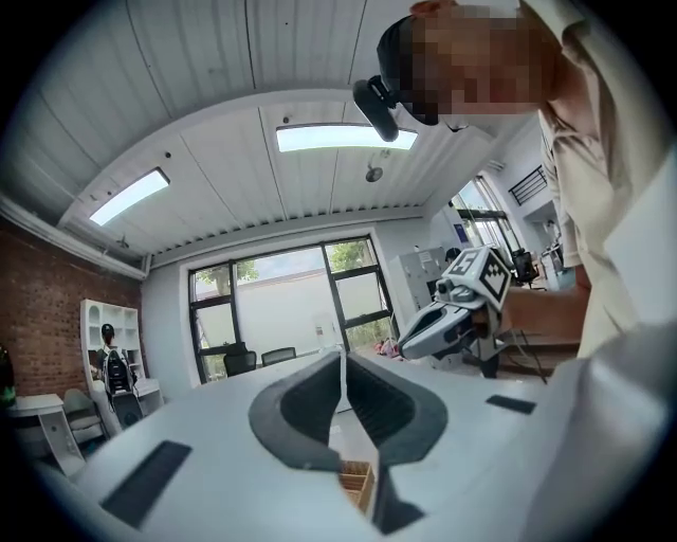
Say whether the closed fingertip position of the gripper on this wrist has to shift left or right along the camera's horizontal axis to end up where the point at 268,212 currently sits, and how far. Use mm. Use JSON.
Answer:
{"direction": "left", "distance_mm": 1098}

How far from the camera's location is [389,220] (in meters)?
3.008

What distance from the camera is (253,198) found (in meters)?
1.850

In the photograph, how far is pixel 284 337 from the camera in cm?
243.4

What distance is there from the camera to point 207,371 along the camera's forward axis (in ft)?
6.836

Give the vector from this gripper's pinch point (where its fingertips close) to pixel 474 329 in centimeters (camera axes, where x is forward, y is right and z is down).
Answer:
(8.1, 19.1, 3.1)

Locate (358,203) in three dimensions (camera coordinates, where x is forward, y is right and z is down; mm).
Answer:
(2610, 300, -1190)

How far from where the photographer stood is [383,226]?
2945mm

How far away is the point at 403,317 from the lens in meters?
2.432

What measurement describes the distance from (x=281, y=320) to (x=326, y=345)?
93.7 cm

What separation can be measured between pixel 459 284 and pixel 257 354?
2879 mm

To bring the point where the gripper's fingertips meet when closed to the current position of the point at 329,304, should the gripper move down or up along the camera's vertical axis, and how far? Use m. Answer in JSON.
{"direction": "down", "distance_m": 0.477}

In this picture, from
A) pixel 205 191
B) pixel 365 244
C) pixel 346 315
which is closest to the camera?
pixel 205 191

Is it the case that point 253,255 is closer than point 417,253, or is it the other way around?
point 417,253

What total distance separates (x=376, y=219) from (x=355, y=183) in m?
0.888

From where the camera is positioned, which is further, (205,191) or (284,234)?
(284,234)

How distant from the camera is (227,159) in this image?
47.64 inches

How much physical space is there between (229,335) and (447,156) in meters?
4.474

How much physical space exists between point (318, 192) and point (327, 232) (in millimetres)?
738

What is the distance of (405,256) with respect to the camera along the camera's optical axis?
7.461 ft

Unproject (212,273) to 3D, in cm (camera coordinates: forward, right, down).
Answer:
(252.3, -238.8, 0.8)

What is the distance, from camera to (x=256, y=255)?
2.715 meters

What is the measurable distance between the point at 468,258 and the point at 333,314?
2548 mm

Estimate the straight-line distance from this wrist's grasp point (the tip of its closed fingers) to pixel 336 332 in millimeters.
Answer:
2606

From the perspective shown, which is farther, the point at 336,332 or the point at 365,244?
the point at 365,244

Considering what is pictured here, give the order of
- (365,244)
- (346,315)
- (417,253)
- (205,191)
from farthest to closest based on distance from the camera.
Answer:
(365,244) → (346,315) → (417,253) → (205,191)

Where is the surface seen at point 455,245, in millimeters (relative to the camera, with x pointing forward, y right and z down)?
(3119, 2566, -631)
